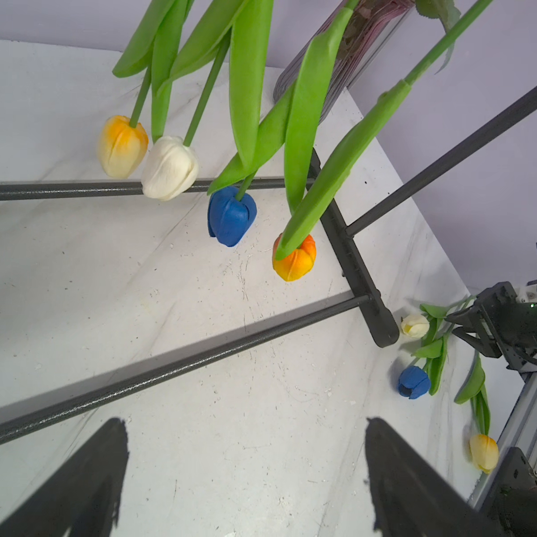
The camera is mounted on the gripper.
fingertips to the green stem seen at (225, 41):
left 0.5 inches / up 4.5 inches / forward 5.4 inches
